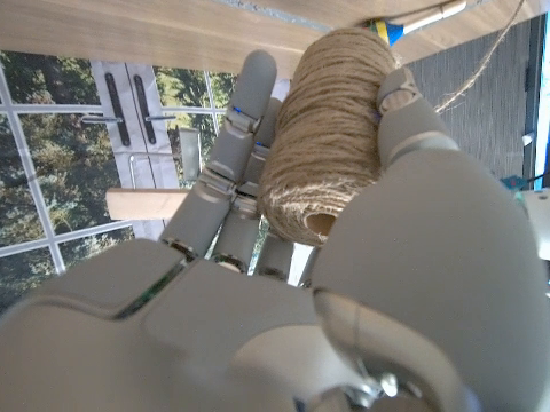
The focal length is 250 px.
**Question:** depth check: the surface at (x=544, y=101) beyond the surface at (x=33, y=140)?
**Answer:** yes

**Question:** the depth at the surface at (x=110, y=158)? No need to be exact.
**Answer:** roughly 522 mm

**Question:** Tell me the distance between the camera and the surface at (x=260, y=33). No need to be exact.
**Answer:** roughly 476 mm

